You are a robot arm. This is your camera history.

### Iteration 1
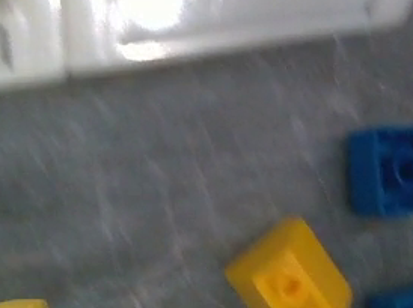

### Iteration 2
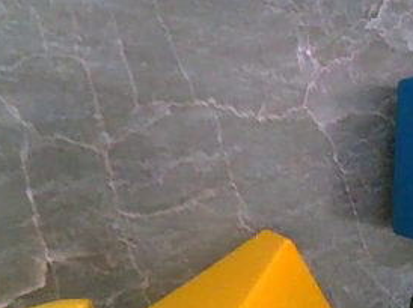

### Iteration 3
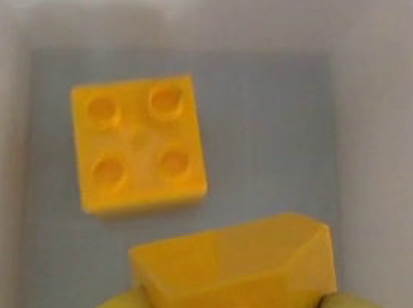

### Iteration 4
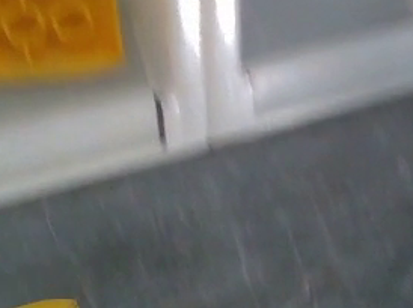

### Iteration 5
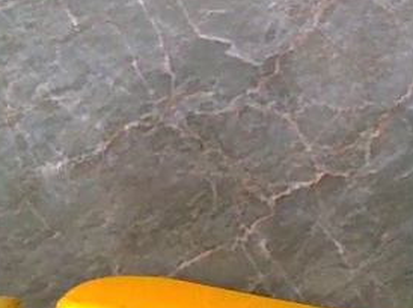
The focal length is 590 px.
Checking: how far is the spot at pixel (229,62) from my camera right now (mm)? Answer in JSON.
{"estimate_mm": 106}

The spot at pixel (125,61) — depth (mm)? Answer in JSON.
{"estimate_mm": 106}

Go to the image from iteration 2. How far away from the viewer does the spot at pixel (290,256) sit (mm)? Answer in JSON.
{"estimate_mm": 105}

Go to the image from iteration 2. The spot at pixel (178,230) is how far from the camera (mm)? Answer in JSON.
{"estimate_mm": 115}

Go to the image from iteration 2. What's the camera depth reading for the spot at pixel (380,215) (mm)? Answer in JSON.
{"estimate_mm": 124}

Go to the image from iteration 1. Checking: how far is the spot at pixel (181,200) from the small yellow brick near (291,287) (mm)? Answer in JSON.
{"estimate_mm": 49}

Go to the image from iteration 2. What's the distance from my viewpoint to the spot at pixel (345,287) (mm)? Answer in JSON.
{"estimate_mm": 122}

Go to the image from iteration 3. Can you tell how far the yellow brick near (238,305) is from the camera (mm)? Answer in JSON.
{"estimate_mm": 80}

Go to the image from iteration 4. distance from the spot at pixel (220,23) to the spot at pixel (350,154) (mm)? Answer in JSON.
{"estimate_mm": 100}

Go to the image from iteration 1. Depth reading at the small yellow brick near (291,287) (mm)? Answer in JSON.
{"estimate_mm": 187}

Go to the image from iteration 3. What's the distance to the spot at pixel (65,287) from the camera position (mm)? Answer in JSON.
{"estimate_mm": 184}

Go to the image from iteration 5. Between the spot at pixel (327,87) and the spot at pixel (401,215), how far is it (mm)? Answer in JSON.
{"estimate_mm": 27}

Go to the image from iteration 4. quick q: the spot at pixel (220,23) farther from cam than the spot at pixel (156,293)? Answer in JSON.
{"estimate": false}

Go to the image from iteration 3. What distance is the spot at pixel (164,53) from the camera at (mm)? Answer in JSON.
{"estimate_mm": 184}

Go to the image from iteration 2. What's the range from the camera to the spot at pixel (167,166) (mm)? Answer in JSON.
{"estimate_mm": 114}

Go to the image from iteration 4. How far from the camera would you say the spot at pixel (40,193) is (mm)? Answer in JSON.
{"estimate_mm": 220}

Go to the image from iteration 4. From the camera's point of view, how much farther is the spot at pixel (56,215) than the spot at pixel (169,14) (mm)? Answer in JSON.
{"estimate_mm": 57}

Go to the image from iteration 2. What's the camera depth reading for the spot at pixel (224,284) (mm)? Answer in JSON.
{"estimate_mm": 102}

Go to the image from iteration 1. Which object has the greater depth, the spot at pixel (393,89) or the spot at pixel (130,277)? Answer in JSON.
{"estimate": "spot at pixel (393,89)"}

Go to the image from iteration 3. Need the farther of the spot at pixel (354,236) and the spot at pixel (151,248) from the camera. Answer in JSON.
{"estimate": "spot at pixel (354,236)"}

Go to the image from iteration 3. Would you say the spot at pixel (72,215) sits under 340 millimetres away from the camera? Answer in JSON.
{"estimate": true}

